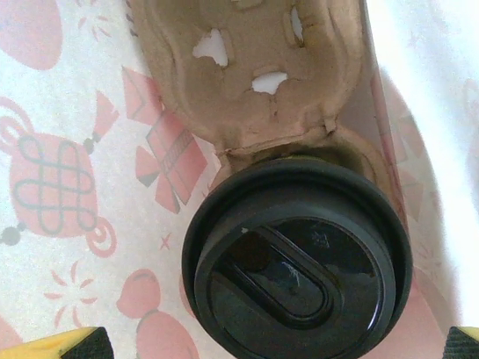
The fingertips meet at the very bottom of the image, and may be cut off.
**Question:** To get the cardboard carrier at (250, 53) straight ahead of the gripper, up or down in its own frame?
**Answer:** Go up.

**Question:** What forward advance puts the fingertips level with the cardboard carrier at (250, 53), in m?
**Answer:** Still 0.162 m.

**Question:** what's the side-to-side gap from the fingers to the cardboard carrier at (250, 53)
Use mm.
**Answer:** Probably 16 mm to the left.

